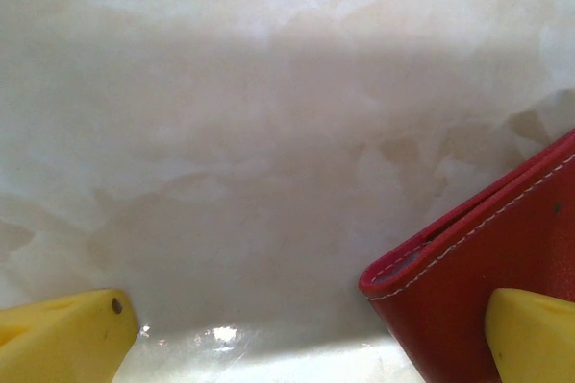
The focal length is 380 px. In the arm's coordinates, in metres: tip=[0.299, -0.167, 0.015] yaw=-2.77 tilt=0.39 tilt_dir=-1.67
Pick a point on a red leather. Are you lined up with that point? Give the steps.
Red leather: at (537, 231)
Going straight down, the gripper lands at: (301, 296)
Gap right in the picture ≈ 0.055 m
Gap up in the picture ≈ 0.019 m
Picture right, in the arm's axes = (cos(yaw), sin(yaw)) = (cos(-2.77), sin(-2.77)) = (-0.932, -0.363)
Picture up, in the arm's axes = (-sin(yaw), cos(yaw)) = (0.363, -0.932)
Move = gap right × picture right + gap up × picture up = 0.055 × (-0.932, -0.363) + 0.019 × (0.363, -0.932) = (-0.044, -0.038) m
New position = tip + move = (0.299, -0.167) + (-0.044, -0.038) = (0.255, -0.205) m
Length of the move = √((-0.044)² + (-0.038)²) = 0.058 m
Lined up (within 0.02 m)? 0.058 ≥ 0.02, so no
